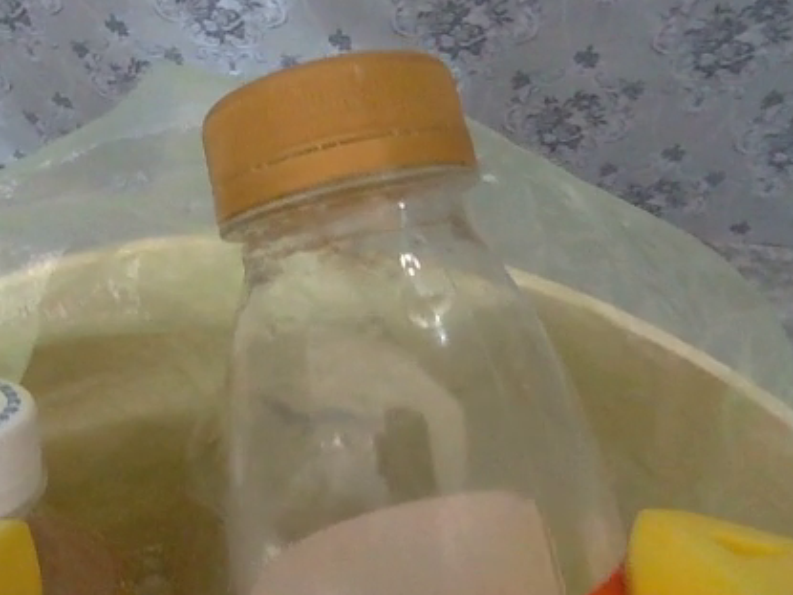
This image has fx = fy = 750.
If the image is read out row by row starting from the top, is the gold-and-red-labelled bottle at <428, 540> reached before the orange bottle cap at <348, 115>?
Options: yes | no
no
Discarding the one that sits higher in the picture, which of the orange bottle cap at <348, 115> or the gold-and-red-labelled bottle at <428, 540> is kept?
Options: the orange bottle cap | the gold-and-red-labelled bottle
the gold-and-red-labelled bottle
